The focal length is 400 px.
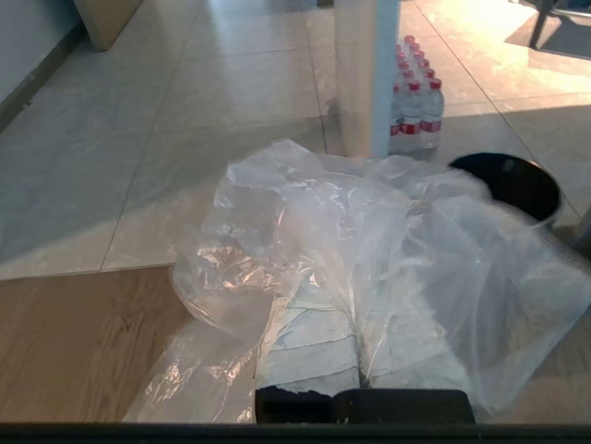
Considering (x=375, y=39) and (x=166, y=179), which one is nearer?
(x=375, y=39)

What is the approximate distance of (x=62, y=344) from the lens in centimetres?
86.6

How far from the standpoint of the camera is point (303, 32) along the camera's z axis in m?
2.00

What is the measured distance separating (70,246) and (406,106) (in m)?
1.01

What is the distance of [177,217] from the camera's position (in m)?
1.12

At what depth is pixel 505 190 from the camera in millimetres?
766

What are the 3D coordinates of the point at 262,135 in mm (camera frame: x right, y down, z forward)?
(-112, -293, 1368)

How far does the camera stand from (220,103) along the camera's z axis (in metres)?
1.55

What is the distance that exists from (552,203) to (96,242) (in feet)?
3.46

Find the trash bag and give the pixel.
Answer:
(341, 246)

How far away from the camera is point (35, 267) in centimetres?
102.7

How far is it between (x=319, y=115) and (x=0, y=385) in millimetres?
1157

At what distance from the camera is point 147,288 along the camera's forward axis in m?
0.95

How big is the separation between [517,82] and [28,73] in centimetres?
200.8

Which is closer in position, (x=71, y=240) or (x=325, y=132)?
(x=71, y=240)

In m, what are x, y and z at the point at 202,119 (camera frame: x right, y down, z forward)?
(-0.342, -0.375, 1.477)

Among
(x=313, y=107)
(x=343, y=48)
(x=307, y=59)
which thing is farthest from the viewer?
(x=307, y=59)

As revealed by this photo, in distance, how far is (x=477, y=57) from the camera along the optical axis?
1.67 m
